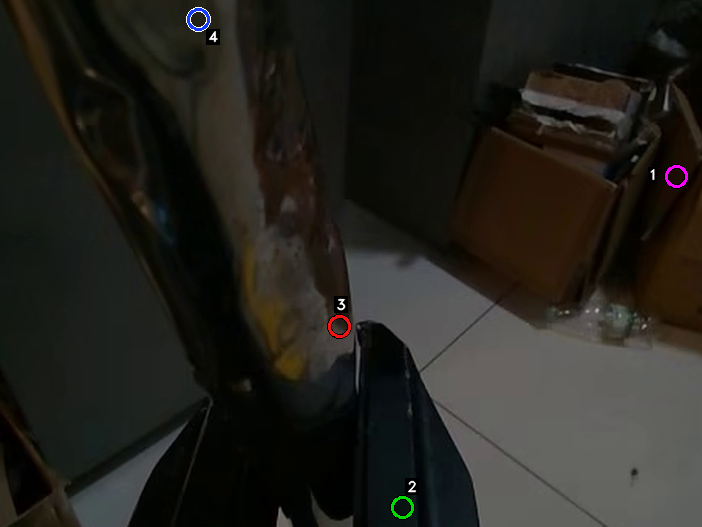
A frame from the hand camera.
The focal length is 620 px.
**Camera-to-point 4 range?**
About 51 millimeters

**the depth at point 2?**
About 64 millimeters

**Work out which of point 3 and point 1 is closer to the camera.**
Point 3

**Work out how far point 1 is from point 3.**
About 1123 millimeters

